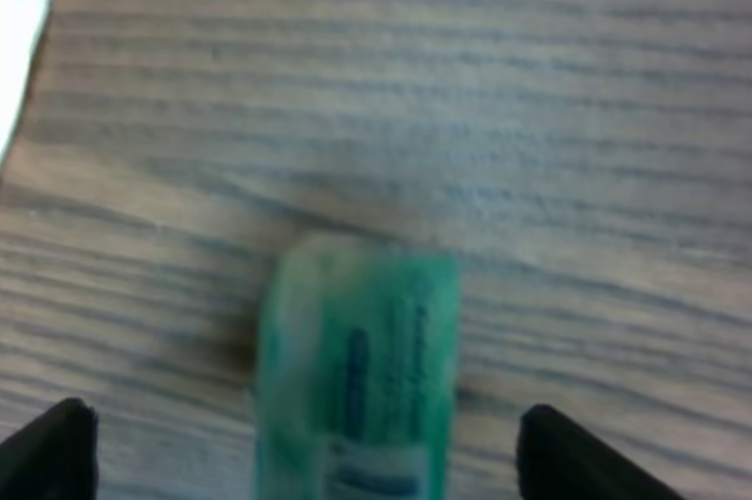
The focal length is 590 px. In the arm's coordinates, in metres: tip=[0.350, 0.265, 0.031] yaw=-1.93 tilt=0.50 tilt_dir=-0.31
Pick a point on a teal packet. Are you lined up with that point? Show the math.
Teal packet: at (358, 325)
Spot straight below the gripper: (321, 433)
Gap right in the image ≈ 0.006 m
Gap up in the image ≈ 0.019 m
Image right, in the arm's axes = (cos(yaw), sin(yaw)) = (cos(-1.93), sin(-1.93)) = (-0.352, -0.936)
Image up, in the arm's axes = (-sin(yaw), cos(yaw)) = (0.936, -0.352)
Move = gap right * image right + gap up * image up = 0.006 * (-0.352, -0.936) + 0.019 * (0.936, -0.352) = (0.016, -0.012) m
Goal = tip + move = (0.350, 0.265) + (0.016, -0.012) = (0.366, 0.253) m
Length of the move = sqrt(0.016^2 + (-0.012)^2) = 0.02000 m
Lined up (within 0.02 m)? 0.02000 >= 0.02, so no
